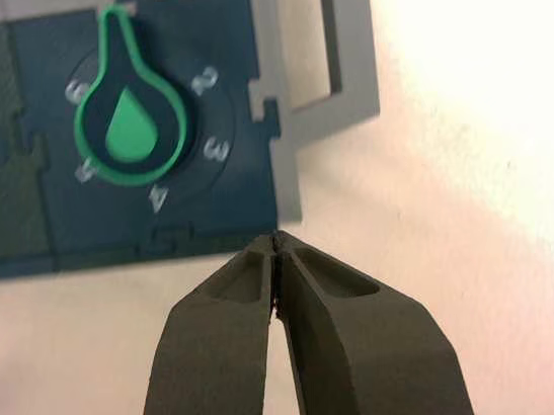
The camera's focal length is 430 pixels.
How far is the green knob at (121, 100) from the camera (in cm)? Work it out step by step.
Real span ~ 3.8 cm
Opposite edges: (75, 130), (160, 76)
Apparent span = sqrt((160 - 75)**2 + (130 - 76)**2) = 101 px
Depth = focal length * real span / apparent span = 430 * 3.8 / 101 = 16.2 cm
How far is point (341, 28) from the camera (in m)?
0.178
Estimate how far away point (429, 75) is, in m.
0.263
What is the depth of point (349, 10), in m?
0.178
